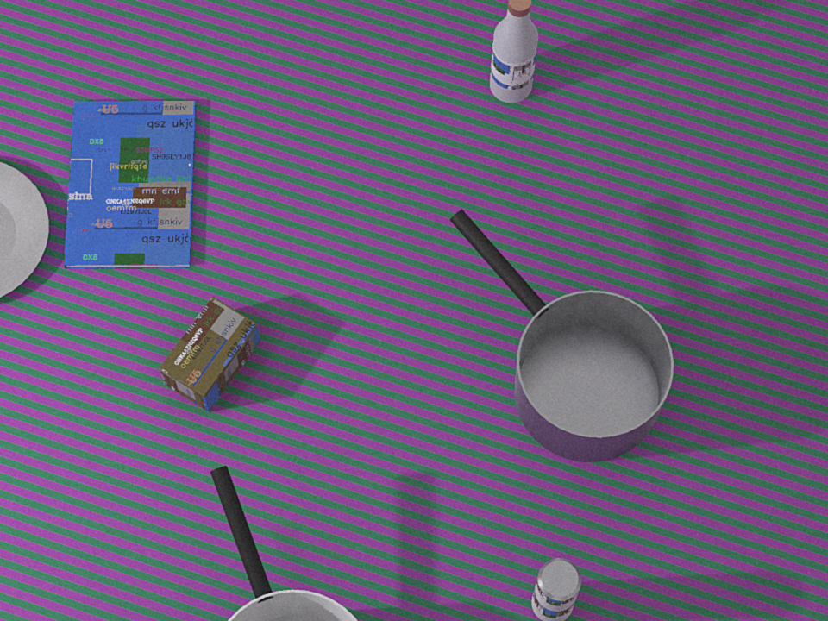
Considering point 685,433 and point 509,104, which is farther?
point 509,104

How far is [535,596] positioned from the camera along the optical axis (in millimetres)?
2522

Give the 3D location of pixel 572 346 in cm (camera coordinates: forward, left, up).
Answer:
(271.0, -21.2, -4.8)

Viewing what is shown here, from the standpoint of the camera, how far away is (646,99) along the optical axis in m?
2.851

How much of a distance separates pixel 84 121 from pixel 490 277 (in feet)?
1.992

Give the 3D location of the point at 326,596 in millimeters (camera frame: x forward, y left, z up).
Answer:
(2587, 112, -365)

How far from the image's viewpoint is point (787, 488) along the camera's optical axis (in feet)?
8.674

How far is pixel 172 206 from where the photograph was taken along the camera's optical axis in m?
2.772

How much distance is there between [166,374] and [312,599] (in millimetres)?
366

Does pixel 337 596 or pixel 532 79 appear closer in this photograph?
pixel 337 596

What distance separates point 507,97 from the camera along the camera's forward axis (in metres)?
2.835

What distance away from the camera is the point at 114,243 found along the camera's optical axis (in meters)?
2.751

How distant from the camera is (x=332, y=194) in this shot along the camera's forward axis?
2.794 metres

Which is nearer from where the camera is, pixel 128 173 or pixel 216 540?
pixel 216 540

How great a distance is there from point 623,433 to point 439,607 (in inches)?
12.73

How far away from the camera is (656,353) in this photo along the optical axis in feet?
8.717

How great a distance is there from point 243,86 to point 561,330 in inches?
22.55
